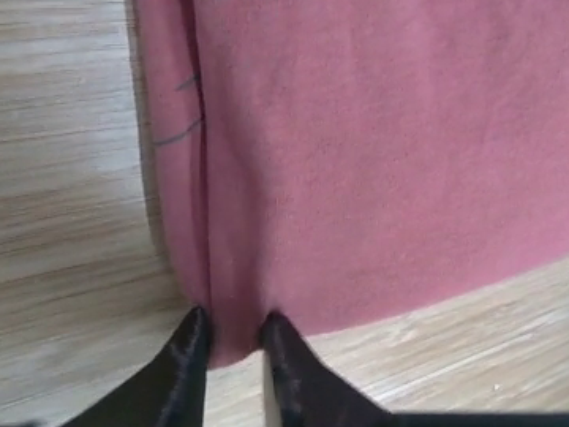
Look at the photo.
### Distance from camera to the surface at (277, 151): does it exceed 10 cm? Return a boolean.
True

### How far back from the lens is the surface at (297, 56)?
13.2 cm.

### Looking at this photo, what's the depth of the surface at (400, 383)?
20.1 cm.

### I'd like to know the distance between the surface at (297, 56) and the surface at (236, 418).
9.7 cm.

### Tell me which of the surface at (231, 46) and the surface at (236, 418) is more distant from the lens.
The surface at (236, 418).

